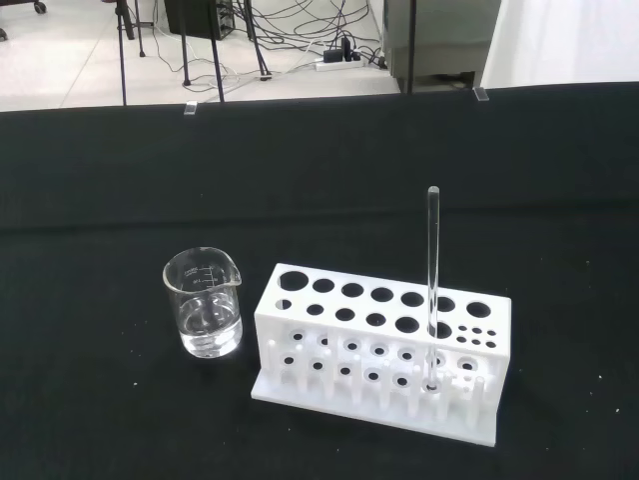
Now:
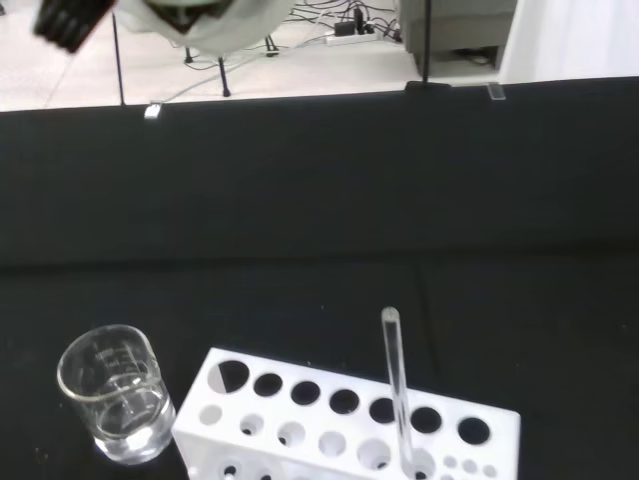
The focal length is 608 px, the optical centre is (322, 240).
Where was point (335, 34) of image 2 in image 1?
[324, 61]
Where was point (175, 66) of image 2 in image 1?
[174, 88]
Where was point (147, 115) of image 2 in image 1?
[186, 112]
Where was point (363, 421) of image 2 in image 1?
[398, 306]
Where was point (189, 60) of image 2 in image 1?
[187, 83]
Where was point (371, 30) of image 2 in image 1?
[358, 57]
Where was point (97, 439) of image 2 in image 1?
[184, 335]
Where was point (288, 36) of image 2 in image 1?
[279, 62]
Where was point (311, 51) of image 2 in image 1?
[302, 76]
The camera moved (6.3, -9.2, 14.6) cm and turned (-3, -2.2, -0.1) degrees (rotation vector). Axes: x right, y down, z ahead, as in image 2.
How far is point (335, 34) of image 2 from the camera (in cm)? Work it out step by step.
Same point in image 1: (324, 61)
Lens distortion: small
Corrected for the turn = (324, 61) rotated by (3, 2.2, 0.1) degrees = (348, 26)
Parallax in x = 348 − 335 = 13 px
Pixels from centre = 348 − 322 = 26 px
Depth = (focal length × move right − pixels from centre × move ahead) ÷ parallax = (608 × 6.3 − 26 × 14.6) ÷ 13 = (3830.4 − 379.6) ÷ 13 = 3450.8 ÷ 13 = 265.4 cm
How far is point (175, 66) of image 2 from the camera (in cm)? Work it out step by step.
Same point in image 1: (174, 88)
Lens distortion: small
Corrected for the turn = (174, 88) rotated by (3, 2.2, 0.1) degrees = (197, 55)
Parallax in x = 197 − 175 = 22 px
Pixels from centre = 197 − 322 = -125 px
Depth = (focal length × move right − pixels from centre × move ahead) ÷ parallax = (608 × 6.3 − (-125) × 14.6) ÷ 22 = (3830.4 − (-1825)) ÷ 22 = 5655.4 ÷ 22 = 257.1 cm
